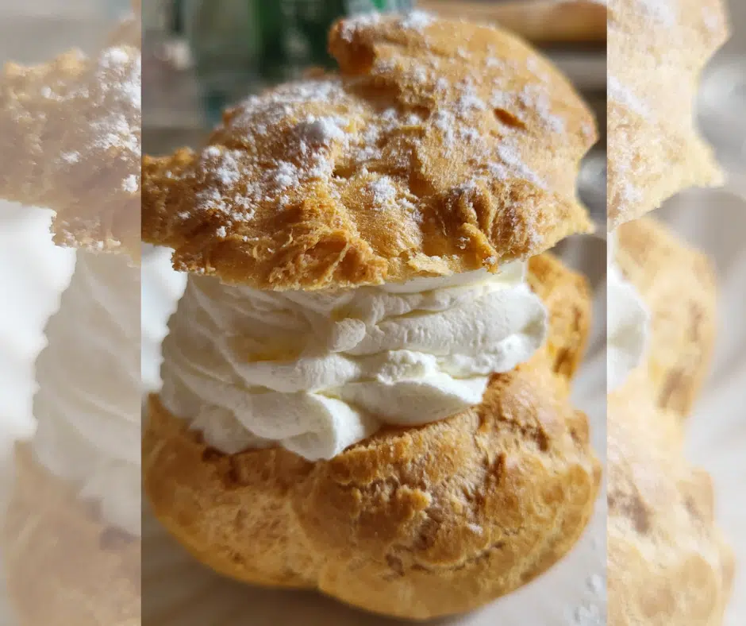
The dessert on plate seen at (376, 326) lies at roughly 7.7 inches from the camera.
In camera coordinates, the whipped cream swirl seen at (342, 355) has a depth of 7.7 inches.
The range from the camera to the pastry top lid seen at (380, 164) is 7.4 inches.
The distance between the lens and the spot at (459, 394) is 7.7 inches.
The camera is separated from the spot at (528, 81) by 8.0 inches.
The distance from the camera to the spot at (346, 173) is 7.4 inches.
